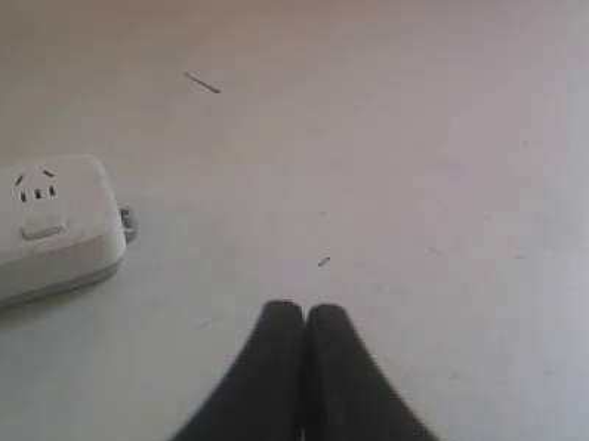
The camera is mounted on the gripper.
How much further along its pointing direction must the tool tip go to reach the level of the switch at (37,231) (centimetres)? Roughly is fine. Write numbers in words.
seventeen centimetres
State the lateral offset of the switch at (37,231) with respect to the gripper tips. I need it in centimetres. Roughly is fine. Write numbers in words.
left eleven centimetres
